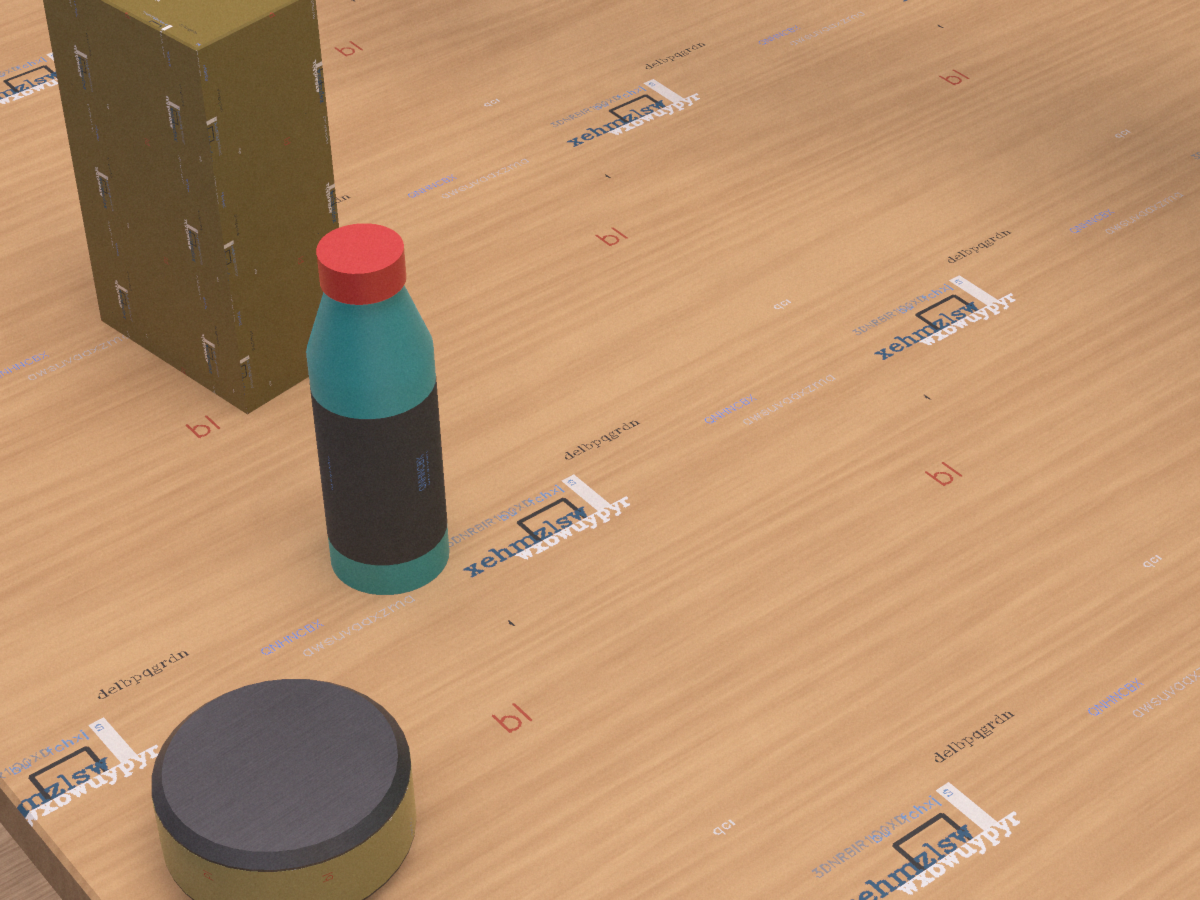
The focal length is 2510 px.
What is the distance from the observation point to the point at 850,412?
39.70 inches

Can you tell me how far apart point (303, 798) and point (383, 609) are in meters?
0.13

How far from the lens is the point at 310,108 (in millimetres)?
963

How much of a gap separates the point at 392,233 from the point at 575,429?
0.17m

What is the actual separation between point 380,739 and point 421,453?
118 mm

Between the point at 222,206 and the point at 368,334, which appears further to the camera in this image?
the point at 222,206

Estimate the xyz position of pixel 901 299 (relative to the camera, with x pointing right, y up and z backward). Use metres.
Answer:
(0.128, 0.064, -1.067)

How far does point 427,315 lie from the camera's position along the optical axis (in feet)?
3.49

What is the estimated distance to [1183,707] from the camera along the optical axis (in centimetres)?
87.9

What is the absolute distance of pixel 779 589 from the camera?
92.9 cm

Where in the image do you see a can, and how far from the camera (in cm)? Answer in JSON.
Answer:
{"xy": [285, 795], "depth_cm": 80.7}

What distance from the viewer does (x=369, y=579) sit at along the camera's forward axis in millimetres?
927

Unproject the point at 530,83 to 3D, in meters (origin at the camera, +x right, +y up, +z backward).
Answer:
(-0.033, 0.177, -1.207)

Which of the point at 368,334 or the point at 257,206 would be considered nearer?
the point at 368,334

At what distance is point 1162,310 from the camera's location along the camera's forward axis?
3.468 ft

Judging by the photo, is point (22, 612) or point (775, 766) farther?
point (22, 612)

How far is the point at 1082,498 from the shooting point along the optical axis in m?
0.96

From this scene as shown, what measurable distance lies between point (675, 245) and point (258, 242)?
209 millimetres
